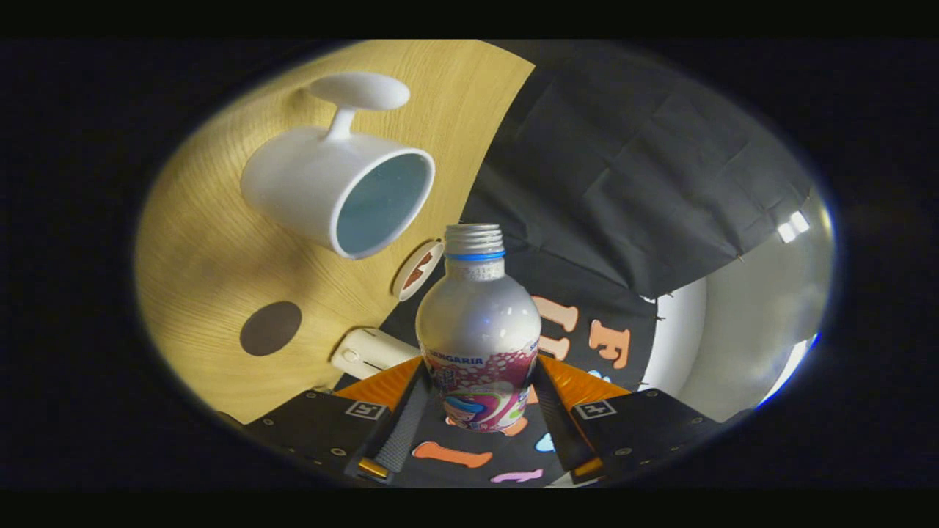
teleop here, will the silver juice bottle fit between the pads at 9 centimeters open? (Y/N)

Y

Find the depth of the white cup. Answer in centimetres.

7.5 centimeters

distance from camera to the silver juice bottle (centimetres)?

10.2 centimeters

